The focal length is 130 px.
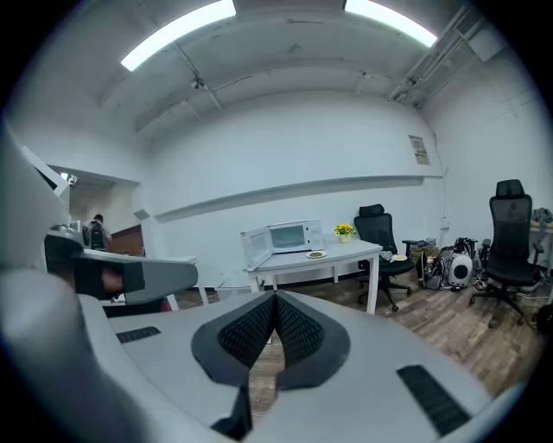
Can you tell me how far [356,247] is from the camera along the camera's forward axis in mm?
897

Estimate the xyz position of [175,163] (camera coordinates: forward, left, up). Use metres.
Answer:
(1.825, 1.766, 1.076)

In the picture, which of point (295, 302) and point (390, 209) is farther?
point (390, 209)

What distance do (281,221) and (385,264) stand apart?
137.4cm

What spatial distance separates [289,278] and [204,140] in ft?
8.48

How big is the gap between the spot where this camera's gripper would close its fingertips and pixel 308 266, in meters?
0.79

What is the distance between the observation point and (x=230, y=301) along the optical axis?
0.09m

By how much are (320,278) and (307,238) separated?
1.14 meters

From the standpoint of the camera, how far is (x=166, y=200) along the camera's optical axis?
1.87 meters

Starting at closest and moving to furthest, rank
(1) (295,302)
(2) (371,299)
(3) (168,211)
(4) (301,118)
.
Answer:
(1) (295,302), (2) (371,299), (4) (301,118), (3) (168,211)

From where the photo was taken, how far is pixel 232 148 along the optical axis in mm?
1728

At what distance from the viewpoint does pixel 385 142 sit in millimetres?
1519

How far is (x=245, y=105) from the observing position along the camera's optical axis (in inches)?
66.43

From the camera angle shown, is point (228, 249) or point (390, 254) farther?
point (228, 249)

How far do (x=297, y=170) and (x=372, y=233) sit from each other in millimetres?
1299

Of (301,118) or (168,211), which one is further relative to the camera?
(168,211)

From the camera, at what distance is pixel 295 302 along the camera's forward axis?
9.0 centimetres

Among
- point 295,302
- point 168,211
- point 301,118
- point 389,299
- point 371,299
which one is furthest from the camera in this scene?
point 168,211

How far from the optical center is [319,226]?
38.30 inches

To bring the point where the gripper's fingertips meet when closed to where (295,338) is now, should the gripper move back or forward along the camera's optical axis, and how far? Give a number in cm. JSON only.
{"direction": "back", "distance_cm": 3.2}

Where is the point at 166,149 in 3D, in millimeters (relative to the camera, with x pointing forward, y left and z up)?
(1841, 2108, 1438)

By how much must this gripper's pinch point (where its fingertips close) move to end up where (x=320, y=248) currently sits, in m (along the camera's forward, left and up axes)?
(0.879, -0.345, -0.136)

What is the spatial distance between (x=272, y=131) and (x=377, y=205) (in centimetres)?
184.3

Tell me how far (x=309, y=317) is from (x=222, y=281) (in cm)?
228.8

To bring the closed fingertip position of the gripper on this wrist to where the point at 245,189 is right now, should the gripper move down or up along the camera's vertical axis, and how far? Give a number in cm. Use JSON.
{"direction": "up", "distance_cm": 52.8}

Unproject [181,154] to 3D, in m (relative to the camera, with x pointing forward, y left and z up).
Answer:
(1.808, 1.644, 1.215)

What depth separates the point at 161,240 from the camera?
6.745 feet
